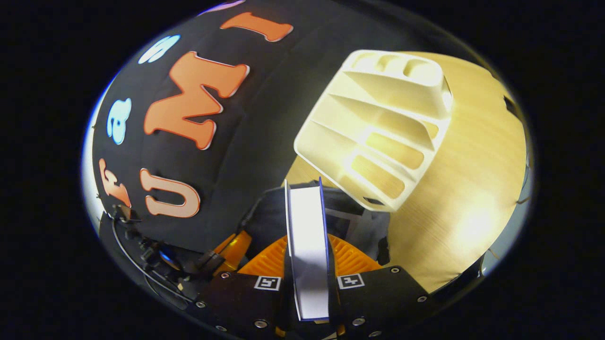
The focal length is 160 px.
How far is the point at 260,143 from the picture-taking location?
0.541 metres

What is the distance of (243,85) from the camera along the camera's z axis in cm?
39.7

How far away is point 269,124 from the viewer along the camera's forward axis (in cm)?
52.3

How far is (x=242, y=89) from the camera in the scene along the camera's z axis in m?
0.405

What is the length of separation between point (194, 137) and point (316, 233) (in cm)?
51.2

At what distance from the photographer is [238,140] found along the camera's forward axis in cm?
49.3

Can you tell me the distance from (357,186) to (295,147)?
182 mm

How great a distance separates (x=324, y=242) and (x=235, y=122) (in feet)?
1.639

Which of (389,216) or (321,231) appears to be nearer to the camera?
(321,231)

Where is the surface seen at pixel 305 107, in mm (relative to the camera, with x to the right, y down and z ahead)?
(8, -301, 558)

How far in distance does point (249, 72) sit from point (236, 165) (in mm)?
390

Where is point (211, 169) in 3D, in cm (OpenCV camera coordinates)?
(-33.7, -1.7, 48.5)

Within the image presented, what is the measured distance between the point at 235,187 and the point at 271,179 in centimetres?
15.8

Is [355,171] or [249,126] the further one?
[249,126]

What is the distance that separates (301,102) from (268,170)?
0.341 metres

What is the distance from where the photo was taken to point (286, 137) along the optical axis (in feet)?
1.912

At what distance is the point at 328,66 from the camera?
0.482 m

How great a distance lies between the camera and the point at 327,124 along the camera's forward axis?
33.7 centimetres

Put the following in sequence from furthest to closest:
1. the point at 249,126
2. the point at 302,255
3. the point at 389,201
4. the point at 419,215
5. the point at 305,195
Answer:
the point at 249,126 > the point at 389,201 > the point at 419,215 > the point at 305,195 > the point at 302,255

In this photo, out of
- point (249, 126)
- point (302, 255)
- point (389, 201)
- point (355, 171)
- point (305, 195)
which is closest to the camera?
point (302, 255)

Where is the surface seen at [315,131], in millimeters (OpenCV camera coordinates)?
(27, -111, 337)

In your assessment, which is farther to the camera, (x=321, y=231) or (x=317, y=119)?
(x=317, y=119)

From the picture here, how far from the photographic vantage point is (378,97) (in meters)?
0.313
